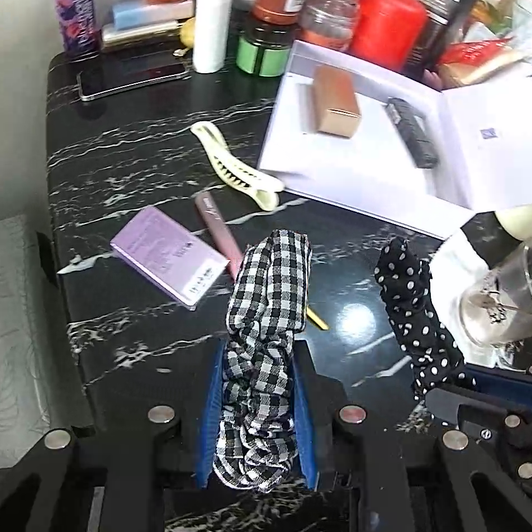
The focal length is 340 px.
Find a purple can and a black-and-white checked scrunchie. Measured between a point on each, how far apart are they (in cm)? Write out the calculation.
Purple can: at (79, 11), depth ≈ 33.8 cm
Black-and-white checked scrunchie: at (255, 452), depth ≈ 9.8 cm
Gap across the image ≈ 47.3 cm
Depth gap = 33.8 - 9.8 = 24.0 cm
Total distance = √(gap across the image² + depth gap²) = √(47.3² + 24.0²) = 53.0 cm
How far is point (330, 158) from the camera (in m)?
0.366
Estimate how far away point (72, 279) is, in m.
0.268
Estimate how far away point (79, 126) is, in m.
0.341
